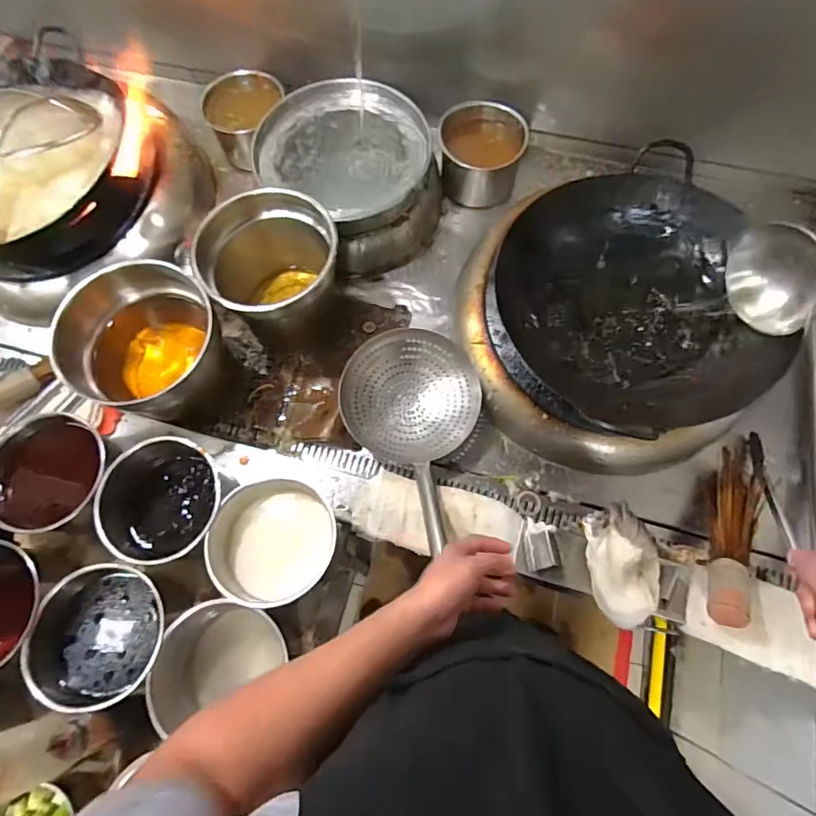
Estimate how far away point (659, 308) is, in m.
0.703
